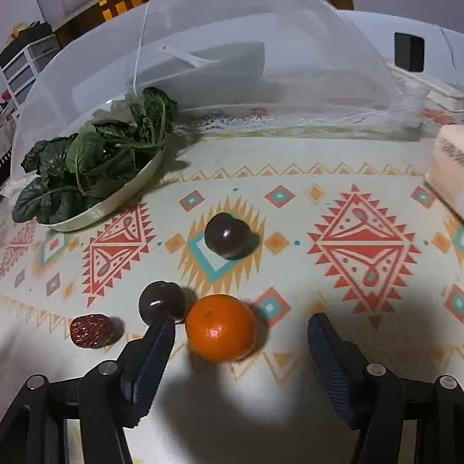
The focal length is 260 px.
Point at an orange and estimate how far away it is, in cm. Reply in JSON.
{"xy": [221, 327], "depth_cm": 10.8}
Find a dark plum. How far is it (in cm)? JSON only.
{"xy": [161, 301], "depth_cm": 12.9}
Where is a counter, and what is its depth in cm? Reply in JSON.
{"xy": [394, 338], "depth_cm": 11.1}
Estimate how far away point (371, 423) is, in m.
0.050
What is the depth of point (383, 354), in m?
0.108
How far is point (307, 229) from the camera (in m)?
0.166
